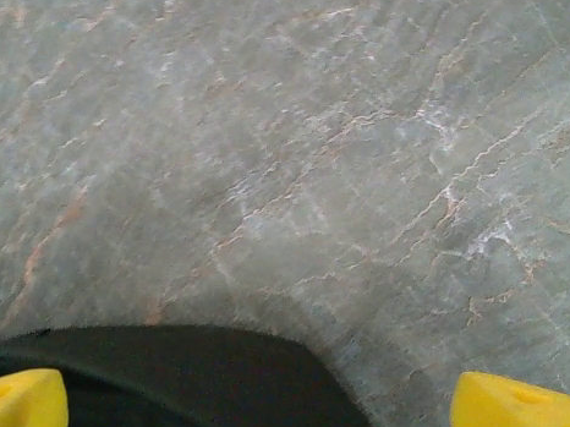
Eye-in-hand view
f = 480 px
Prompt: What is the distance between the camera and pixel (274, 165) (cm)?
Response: about 28.4 cm

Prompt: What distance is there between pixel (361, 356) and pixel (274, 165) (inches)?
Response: about 4.7 in

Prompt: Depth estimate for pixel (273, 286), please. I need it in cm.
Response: about 28.0 cm

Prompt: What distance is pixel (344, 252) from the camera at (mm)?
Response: about 267 mm

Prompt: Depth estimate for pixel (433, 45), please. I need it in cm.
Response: about 25.7 cm

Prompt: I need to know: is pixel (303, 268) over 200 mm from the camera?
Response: yep

